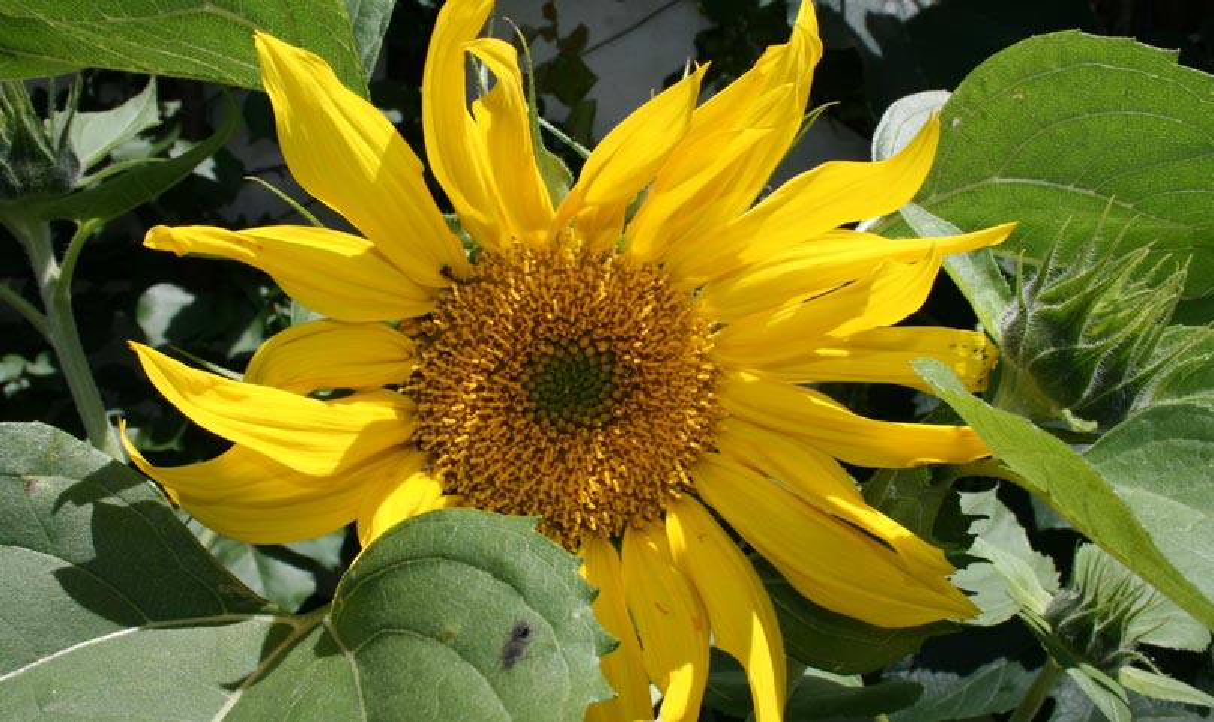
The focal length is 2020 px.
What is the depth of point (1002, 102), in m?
0.505
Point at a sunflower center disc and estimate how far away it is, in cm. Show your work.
Pixel: (565, 391)
Opposite edges: (418, 339), (709, 436)
Size in the image = sqrt((709 - 418)^2 + (436 - 339)^2) = 307 px
Real size: about 7.6 cm
Depth = focal length * real size / size in the image = 2020 * 7.6 / 307 = 50.0 cm
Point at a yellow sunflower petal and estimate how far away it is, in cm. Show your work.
Pixel: (824, 269)
Opposite edges: (697, 299), (1013, 224)
Size in the image = sqrt((1013 - 697)^2 + (299 - 224)^2) = 325 px
Real size: about 7.6 cm
Depth = focal length * real size / size in the image = 2020 * 7.6 / 325 = 47.2 cm
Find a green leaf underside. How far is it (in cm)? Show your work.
Pixel: (132, 180)
Opposite edges: (36, 216), (235, 126)
Size in the image = sqrt((235 - 36)^2 + (216 - 126)^2) = 218 px
Real size: about 5.9 cm
Depth = focal length * real size / size in the image = 2020 * 5.9 / 218 = 54.7 cm
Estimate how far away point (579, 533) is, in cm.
49.9
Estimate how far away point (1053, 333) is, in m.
0.448
